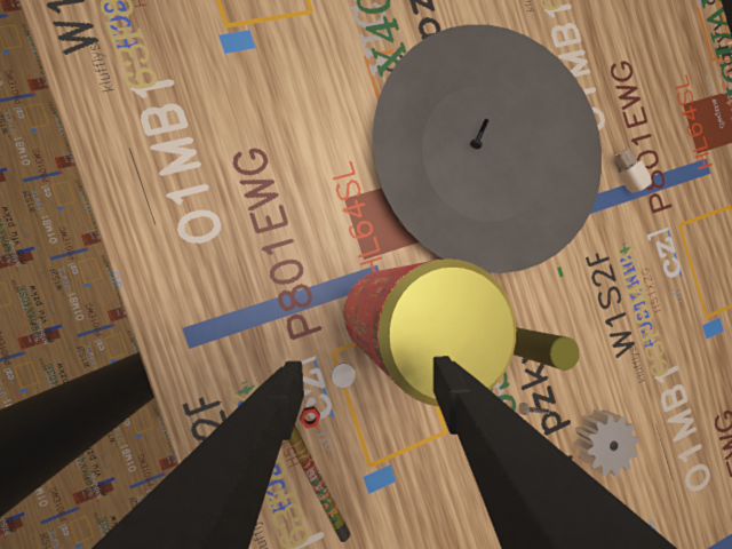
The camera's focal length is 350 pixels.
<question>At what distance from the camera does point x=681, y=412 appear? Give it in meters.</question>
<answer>~0.323m</answer>
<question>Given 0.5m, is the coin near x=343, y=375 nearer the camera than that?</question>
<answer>yes</answer>
